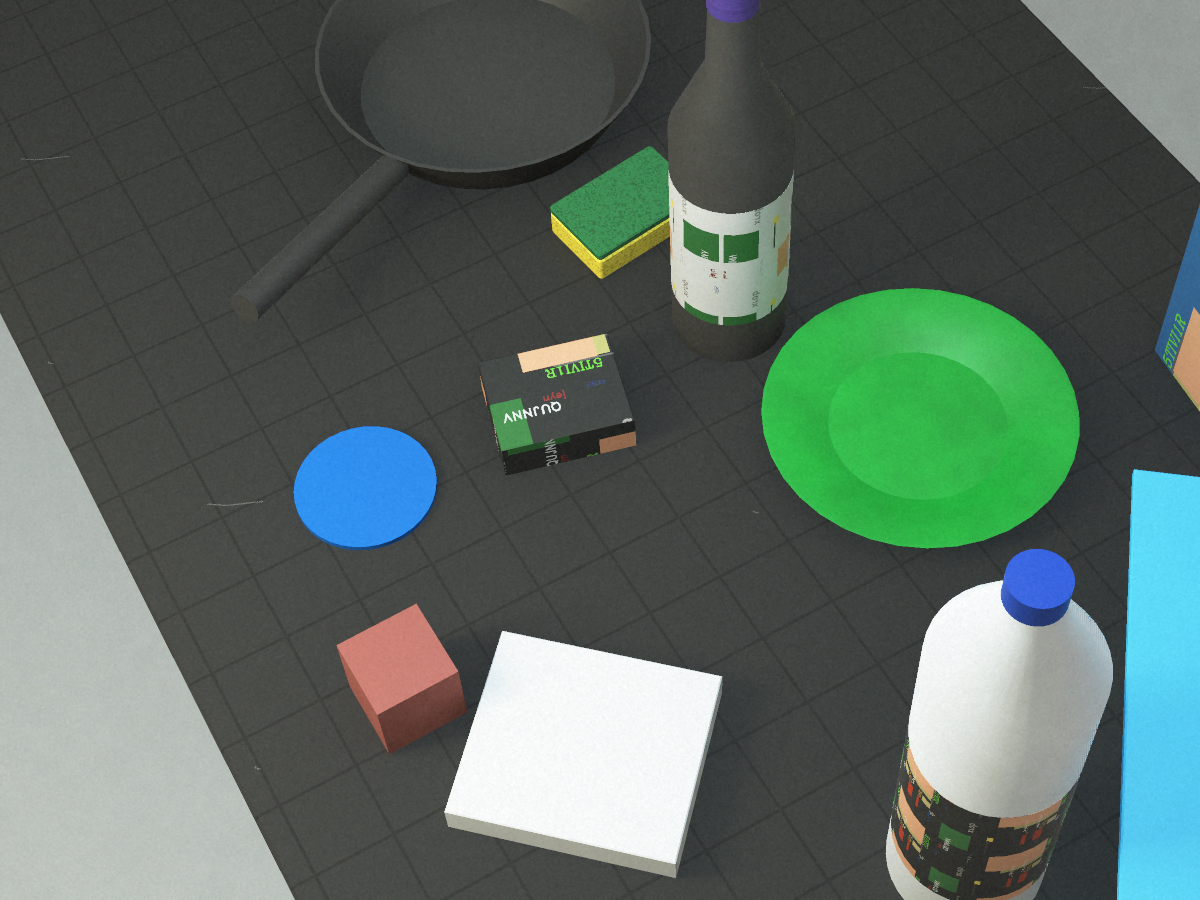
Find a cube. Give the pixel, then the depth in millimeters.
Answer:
(403, 678), 1156 millimeters

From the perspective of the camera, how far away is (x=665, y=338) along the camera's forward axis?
134.6 centimetres

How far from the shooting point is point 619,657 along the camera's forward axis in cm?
119.1

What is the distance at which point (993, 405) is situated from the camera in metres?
1.30

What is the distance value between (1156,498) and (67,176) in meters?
0.79

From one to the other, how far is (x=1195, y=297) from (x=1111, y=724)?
0.27m

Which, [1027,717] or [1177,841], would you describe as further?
[1177,841]

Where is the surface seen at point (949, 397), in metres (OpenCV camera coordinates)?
(0.225, -0.034, 1.305)

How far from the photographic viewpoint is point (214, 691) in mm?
1216

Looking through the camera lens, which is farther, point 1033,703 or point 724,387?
point 724,387

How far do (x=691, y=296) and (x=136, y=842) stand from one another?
39.29 inches

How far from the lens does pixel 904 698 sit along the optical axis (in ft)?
3.91

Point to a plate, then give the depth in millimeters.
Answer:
(920, 418), 1297 millimeters

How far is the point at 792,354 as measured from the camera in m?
1.31

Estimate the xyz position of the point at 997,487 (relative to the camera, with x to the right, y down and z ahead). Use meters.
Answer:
(0.247, 0.023, 1.260)

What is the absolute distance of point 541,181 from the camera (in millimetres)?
1427

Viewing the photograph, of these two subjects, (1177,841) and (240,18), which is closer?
(1177,841)

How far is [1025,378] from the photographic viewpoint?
130.1 centimetres

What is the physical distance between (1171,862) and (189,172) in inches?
32.62
